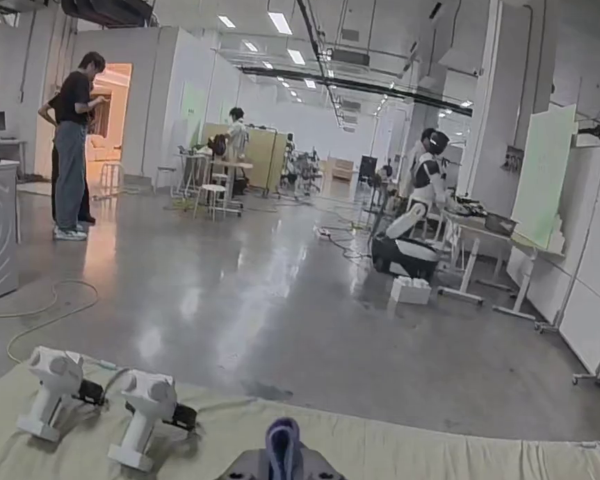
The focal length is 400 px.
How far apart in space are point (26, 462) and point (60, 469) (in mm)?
76

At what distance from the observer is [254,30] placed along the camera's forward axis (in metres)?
7.031

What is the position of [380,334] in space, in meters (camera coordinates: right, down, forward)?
(0.560, 0.643, 2.631)

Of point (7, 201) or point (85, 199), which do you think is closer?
point (7, 201)

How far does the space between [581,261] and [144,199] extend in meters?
5.685

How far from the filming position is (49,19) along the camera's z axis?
17.697 ft

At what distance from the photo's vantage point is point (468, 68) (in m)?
6.270

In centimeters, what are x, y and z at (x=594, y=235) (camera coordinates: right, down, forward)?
(252.3, -10.6, 281.0)

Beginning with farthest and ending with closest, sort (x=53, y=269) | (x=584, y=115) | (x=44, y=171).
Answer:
(x=44, y=171)
(x=584, y=115)
(x=53, y=269)

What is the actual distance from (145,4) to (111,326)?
630.1 centimetres

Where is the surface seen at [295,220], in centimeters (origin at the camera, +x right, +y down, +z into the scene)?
(-6.1, -29.3, 588.9)

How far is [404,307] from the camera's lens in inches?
128.25

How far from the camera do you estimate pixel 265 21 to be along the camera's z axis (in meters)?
6.917

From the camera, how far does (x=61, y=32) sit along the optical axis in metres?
5.736

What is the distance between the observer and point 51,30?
545.9cm

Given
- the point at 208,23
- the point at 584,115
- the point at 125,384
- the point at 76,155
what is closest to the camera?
the point at 125,384

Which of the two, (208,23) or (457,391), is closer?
(457,391)

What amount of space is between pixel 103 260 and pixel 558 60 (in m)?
7.081

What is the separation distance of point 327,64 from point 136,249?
5326mm

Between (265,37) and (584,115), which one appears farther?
(265,37)

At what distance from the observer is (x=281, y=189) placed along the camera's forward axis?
6976 millimetres

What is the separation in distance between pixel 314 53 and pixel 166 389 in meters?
7.370

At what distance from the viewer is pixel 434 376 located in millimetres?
2154
